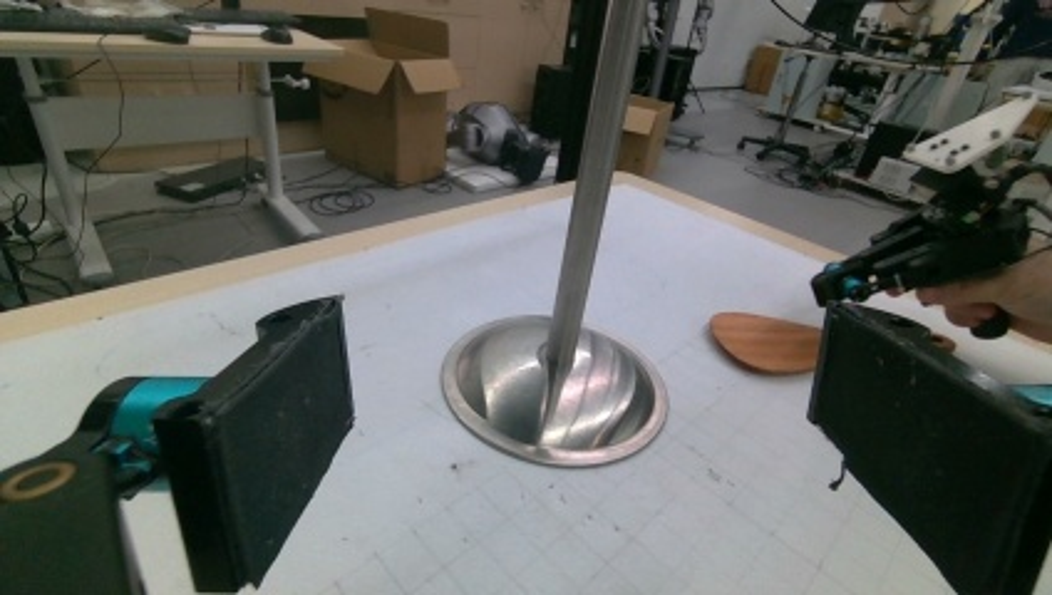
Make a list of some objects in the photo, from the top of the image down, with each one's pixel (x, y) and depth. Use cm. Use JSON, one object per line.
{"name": "metal pole", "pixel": [619, 48], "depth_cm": 25.7}
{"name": "cardboard box", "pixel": [762, 65], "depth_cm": 486.8}
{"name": "cardboard box", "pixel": [383, 105], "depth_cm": 224.1}
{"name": "cardboard box", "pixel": [646, 125], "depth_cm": 275.0}
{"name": "white desk", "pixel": [63, 125], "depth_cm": 154.9}
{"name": "metal pole", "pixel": [303, 229], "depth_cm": 184.5}
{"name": "brown wooden paddle", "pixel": [760, 343], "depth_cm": 43.2}
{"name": "metal bowl", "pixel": [499, 383], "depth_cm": 34.6}
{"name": "white desk", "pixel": [733, 497], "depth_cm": 29.7}

